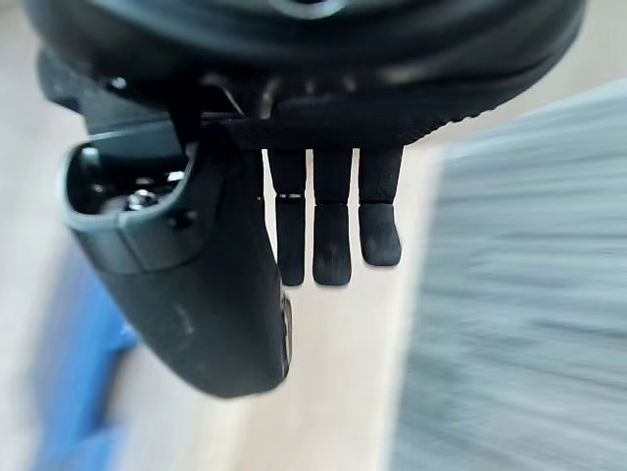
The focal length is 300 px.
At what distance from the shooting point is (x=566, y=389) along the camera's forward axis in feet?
1.439

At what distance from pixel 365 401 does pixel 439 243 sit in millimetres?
344

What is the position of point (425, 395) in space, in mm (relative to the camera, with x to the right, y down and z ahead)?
(201, 297, 557)

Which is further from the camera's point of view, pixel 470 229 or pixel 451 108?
pixel 470 229

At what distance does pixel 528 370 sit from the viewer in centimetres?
47.2

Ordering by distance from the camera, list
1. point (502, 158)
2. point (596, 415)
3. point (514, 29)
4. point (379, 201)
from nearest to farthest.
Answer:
1. point (514, 29)
2. point (379, 201)
3. point (596, 415)
4. point (502, 158)

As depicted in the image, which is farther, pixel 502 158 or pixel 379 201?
pixel 502 158

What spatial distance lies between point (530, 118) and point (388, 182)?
59.5 centimetres

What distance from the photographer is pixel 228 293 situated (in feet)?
0.205

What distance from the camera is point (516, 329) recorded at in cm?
49.4

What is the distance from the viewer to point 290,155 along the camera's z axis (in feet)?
0.402

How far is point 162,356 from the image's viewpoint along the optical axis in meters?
0.068

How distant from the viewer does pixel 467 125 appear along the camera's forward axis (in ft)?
2.051

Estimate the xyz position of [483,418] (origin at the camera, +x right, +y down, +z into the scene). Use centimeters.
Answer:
(27.6, 30.2, 49.5)

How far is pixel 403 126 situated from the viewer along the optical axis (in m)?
0.072

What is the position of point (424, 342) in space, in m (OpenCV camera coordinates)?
(0.207, 0.205, 0.579)

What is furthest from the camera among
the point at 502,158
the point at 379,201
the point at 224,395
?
the point at 502,158

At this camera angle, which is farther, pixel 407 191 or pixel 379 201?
pixel 407 191

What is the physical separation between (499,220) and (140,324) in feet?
2.012

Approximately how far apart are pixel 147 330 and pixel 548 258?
59.6cm

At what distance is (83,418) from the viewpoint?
1.139 feet

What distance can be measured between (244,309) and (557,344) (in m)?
0.570

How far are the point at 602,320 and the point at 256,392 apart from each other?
0.560 meters
